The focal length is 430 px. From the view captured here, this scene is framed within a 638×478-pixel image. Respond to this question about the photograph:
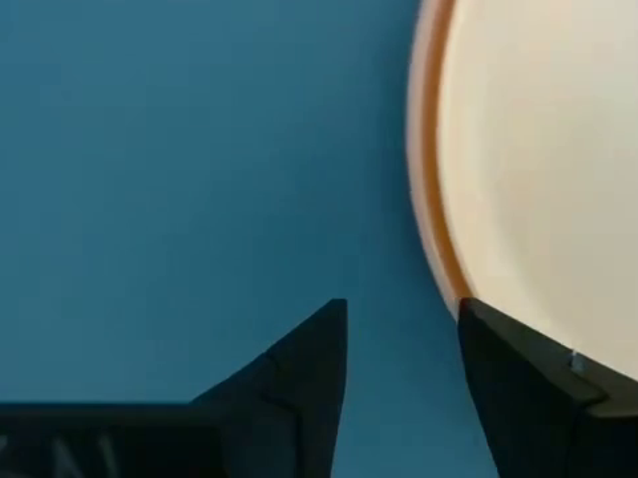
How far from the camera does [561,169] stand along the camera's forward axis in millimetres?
114

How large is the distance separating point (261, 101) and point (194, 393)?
85 millimetres

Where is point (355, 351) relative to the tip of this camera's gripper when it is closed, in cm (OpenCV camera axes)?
(-1.0, 1.3, 1.8)

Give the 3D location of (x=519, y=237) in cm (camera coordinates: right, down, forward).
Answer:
(5.7, -0.1, 11.7)

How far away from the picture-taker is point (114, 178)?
121 mm

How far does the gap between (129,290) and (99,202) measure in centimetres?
2.5

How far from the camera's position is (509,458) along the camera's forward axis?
7.6cm

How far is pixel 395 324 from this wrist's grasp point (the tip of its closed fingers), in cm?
1.7

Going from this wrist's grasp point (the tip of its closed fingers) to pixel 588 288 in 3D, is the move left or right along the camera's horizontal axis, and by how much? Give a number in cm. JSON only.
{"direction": "right", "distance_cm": 5.7}

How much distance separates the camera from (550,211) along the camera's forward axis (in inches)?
4.56

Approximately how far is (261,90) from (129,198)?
0.046 meters

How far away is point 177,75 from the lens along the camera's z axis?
0.382 ft

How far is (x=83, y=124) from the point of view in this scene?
11.9 centimetres

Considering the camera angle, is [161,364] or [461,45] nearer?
[461,45]

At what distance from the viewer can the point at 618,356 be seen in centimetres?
12.0

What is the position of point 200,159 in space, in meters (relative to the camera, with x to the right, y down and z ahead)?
(-0.031, -0.021, 0.120)

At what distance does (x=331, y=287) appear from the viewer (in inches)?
4.83

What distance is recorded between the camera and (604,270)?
0.117m

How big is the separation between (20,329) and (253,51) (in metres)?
0.101

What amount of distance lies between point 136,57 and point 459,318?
10.6 centimetres

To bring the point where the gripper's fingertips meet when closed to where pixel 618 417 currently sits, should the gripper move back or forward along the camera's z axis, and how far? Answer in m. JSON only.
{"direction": "back", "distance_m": 0.059}

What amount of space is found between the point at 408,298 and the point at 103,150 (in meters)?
0.092

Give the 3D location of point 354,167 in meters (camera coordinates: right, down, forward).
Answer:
(0.010, -0.019, 0.118)
